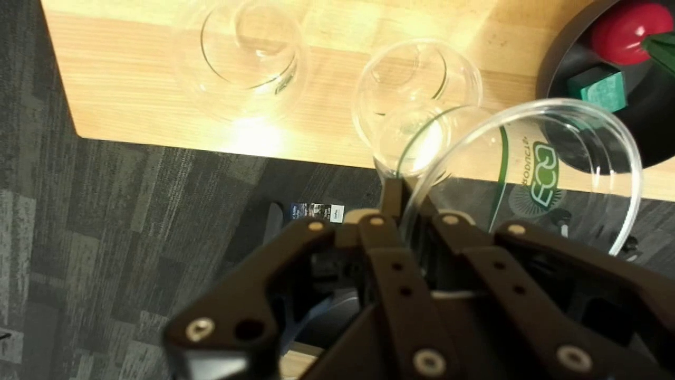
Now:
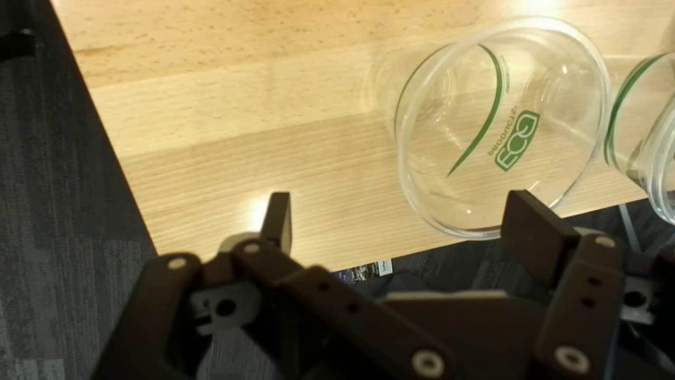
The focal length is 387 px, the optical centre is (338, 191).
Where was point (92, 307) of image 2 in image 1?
[70, 163]
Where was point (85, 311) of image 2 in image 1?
[63, 163]
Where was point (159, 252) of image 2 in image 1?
[66, 89]
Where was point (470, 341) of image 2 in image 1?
on the gripper
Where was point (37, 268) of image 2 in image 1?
[30, 113]
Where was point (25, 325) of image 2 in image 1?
[10, 159]
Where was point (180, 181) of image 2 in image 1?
[87, 41]
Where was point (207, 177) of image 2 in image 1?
[106, 44]
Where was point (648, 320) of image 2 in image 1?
on the gripper
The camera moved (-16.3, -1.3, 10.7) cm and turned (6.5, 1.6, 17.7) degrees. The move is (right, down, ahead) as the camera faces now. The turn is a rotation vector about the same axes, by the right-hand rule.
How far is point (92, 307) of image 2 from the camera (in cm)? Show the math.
Same point in image 1: (70, 163)
Lens distortion: small
Corrected for the turn = (70, 163) rotated by (-6.5, -1.6, -17.7) degrees = (62, 293)
Disparity in x = 62 - 92 = -30 px
Pixels from centre = 62 - 338 = -276 px
Depth = (focal length * move right - pixels from centre * move ahead) / disparity = (387 * (-16.3) - (-276) * 10.7) / (-30) = (-6308.1 - (-2953.2)) / (-30) = -3354.9 / (-30) = 111.8 cm
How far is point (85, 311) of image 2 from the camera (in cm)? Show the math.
Same point in image 1: (63, 163)
Lens distortion: small
Corrected for the turn = (63, 163) rotated by (-6.5, -1.6, -17.7) degrees = (55, 295)
Disparity in x = 55 - 85 = -30 px
Pixels from centre = 55 - 338 = -283 px
Depth = (focal length * move right - pixels from centre * move ahead) / disparity = (387 * (-16.3) - (-283) * 10.7) / (-30) = (-6308.1 - (-3028.1)) / (-30) = -3280 / (-30) = 109.3 cm
